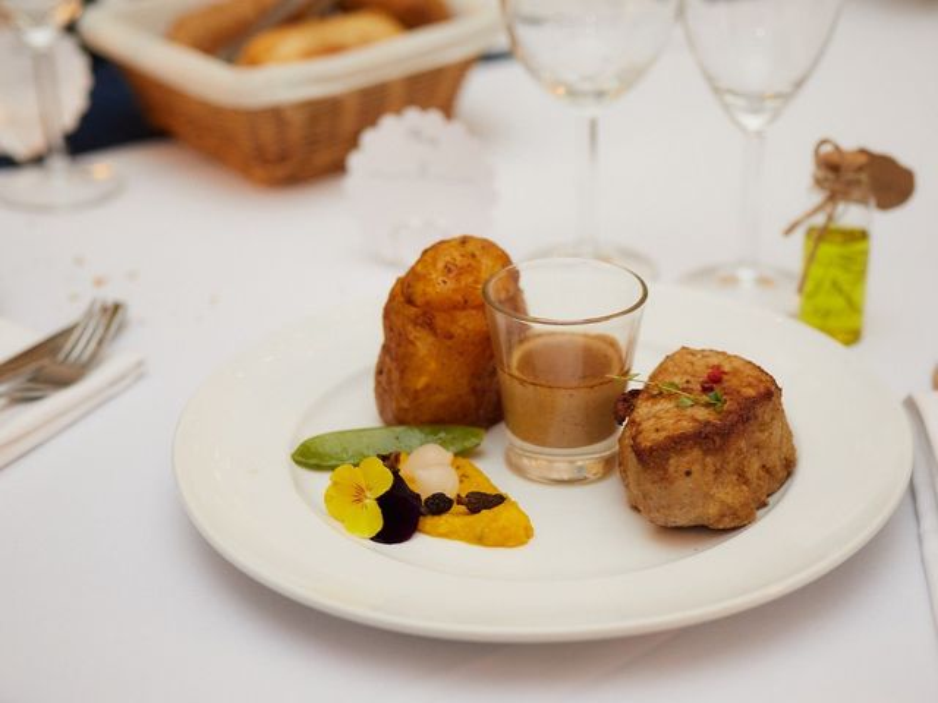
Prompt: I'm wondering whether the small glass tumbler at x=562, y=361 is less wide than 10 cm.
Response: yes

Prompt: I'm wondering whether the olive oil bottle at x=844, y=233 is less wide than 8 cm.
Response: yes

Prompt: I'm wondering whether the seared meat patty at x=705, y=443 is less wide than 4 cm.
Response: no

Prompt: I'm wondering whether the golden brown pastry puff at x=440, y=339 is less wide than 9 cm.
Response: yes

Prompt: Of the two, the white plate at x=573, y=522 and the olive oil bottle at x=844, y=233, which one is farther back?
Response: The olive oil bottle is more distant.

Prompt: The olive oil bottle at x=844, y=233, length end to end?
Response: About 8.1 cm, I think.

